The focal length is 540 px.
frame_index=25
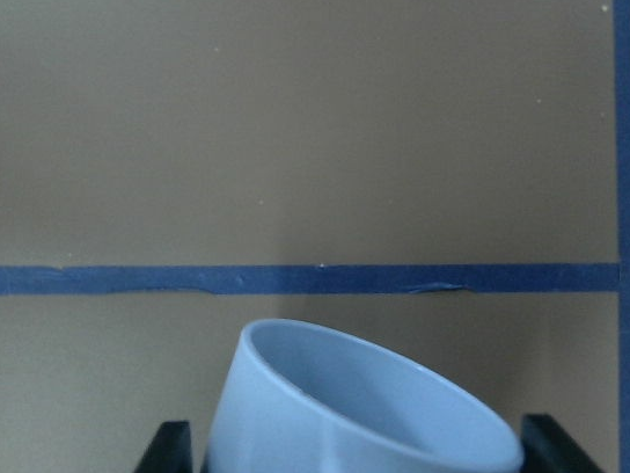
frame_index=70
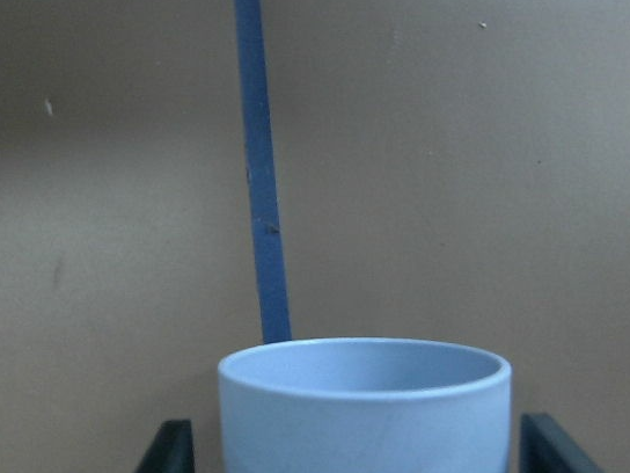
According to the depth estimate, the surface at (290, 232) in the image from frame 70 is 19.8 cm from the camera.
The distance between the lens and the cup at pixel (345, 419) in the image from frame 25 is 12.1 cm.
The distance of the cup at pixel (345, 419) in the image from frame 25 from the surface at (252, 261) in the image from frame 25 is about 7.7 cm.
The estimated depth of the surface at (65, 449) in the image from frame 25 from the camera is 18.4 cm.
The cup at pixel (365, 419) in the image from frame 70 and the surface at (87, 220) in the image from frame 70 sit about 12.1 cm from each other.
